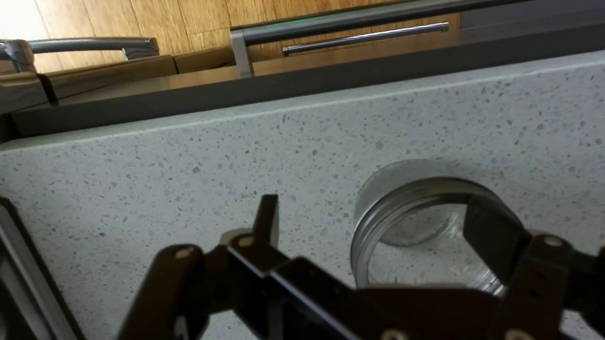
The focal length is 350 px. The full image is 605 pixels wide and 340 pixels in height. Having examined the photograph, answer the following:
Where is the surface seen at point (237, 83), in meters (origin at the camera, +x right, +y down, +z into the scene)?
(-0.048, -0.062, 0.245)

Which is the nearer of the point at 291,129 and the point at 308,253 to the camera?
the point at 291,129

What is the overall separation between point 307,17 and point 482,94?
0.460 ft

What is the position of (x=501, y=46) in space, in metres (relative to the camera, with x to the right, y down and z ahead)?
(0.133, -0.085, 0.236)

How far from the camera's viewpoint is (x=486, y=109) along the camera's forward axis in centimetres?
21.3

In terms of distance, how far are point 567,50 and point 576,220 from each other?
4.56 inches

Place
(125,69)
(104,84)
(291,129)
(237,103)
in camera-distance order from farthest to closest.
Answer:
(125,69) → (104,84) → (237,103) → (291,129)

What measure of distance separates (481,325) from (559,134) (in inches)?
7.50

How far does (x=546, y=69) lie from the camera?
207mm

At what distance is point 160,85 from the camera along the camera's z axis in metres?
0.288

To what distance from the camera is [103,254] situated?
0.834 feet

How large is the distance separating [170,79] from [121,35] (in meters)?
0.927

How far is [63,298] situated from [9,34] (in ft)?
3.926

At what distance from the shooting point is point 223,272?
0.366ft

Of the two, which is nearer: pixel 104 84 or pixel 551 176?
pixel 551 176

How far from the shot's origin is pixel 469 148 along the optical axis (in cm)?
22.3

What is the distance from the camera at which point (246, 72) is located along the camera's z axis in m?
0.270

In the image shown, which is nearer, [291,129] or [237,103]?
[291,129]

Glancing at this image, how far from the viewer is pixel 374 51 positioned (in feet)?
0.871

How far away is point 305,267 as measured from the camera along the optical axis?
0.094 m

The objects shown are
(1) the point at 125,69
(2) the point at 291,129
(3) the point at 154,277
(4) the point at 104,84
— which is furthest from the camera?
(1) the point at 125,69

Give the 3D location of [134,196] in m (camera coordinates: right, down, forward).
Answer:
(-0.116, 0.017, 0.237)

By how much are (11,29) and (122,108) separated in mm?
1185
